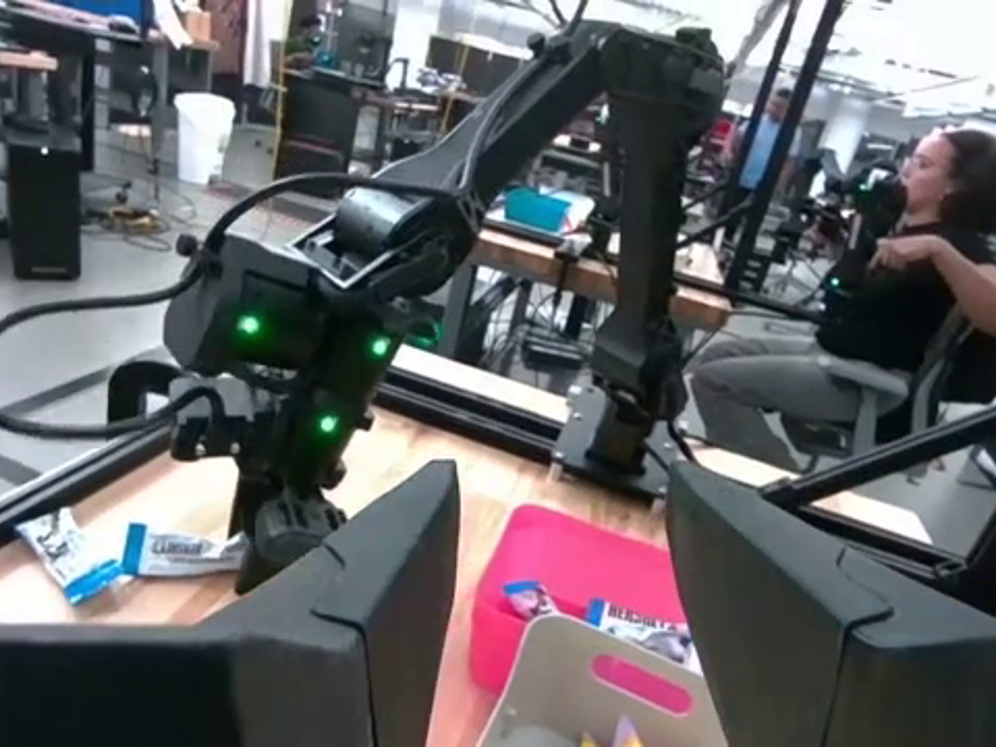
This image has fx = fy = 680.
Prompt: What lateral offset do the fingertips have to make up to be aligned with the pink bin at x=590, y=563? Answer in a sentence.
Response: The off-center distance of the pink bin from the gripper centerline is 4.9 centimeters right.

Prompt: Am I to the right of the slim blue-and-white candy bar at x=81, y=571, meaning I should slide left? Yes or no?
Response: yes

Prompt: How much up-down offset separates the slim blue-and-white candy bar at x=81, y=571 from the TCP's approach line in the tool frame? Answer in a sentence.
Response: On the wrist cam picture, the slim blue-and-white candy bar at x=81, y=571 is away from where the fingers aim, vertically, by 19.8 centimeters down.

Prompt: Along the line the hand is pointing, how far ahead of the fingertips does the pink bin lie? Answer in a sentence.
Response: Along where the gripper points, the separation between its tips and the pink bin is 32.6 centimeters.

Prompt: Tell me how far into the scene the slim blue-and-white candy bar at x=81, y=571 sits, measured from the camera. Answer in a sentence.
Response: The depth of the slim blue-and-white candy bar at x=81, y=571 is 41.3 centimeters.

